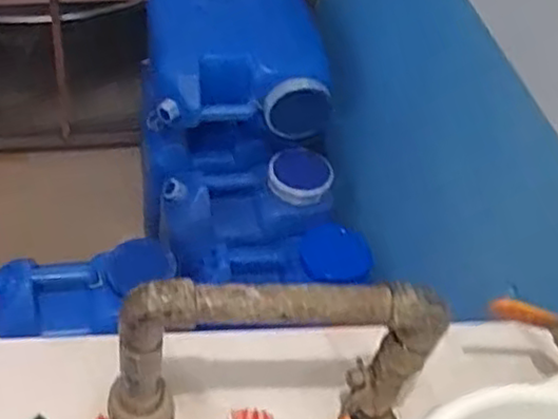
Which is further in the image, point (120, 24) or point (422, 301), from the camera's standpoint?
point (120, 24)

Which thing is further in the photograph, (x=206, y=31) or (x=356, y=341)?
(x=206, y=31)

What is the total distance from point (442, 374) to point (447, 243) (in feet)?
2.425

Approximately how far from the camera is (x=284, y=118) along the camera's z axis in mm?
1300

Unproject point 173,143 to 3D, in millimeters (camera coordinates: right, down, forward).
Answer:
(-207, -130, 1346)

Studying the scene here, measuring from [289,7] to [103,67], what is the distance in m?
0.494

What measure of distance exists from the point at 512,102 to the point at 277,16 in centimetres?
46.8

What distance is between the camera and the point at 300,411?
1.767 ft

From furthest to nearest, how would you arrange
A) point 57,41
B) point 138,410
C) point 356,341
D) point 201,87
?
point 57,41
point 201,87
point 356,341
point 138,410

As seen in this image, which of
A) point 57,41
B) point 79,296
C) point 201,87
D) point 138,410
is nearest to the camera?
point 138,410

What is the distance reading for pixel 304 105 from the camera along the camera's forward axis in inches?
50.76

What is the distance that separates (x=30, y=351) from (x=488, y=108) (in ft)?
3.191

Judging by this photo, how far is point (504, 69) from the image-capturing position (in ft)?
4.156

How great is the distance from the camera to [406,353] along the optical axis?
455mm

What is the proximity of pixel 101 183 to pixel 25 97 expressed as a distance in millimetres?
312

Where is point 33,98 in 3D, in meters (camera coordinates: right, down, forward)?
(-0.623, -0.282, 1.689)

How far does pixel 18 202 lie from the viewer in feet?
6.031

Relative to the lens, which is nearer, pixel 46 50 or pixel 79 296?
pixel 79 296

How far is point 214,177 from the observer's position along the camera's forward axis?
132.3 centimetres

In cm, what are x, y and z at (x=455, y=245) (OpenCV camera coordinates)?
(29.9, 6.1, 131.6)

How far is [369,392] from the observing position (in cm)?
48.9

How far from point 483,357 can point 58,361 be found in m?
0.337

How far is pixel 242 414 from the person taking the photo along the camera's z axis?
20.45 inches
